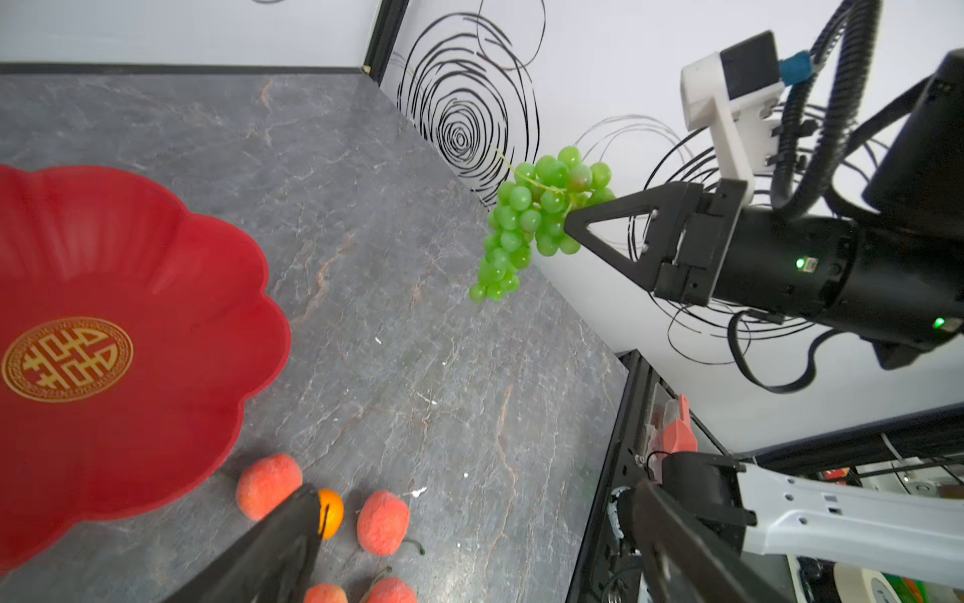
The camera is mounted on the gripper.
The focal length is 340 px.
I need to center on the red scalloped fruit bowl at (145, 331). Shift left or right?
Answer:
Left.
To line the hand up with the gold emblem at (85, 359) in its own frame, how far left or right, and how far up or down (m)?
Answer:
Left: 0.280 m and down: 0.053 m.
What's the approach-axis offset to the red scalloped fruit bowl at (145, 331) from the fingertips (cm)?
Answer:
Approximately 16.7 cm.
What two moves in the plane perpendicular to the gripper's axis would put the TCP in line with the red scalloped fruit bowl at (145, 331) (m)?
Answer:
Left: 0.262 m and down: 0.050 m.
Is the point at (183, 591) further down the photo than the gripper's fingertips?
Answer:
Yes.
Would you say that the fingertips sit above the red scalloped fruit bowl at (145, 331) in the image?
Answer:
No.
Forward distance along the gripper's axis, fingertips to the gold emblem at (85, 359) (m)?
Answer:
Approximately 0.137 m.
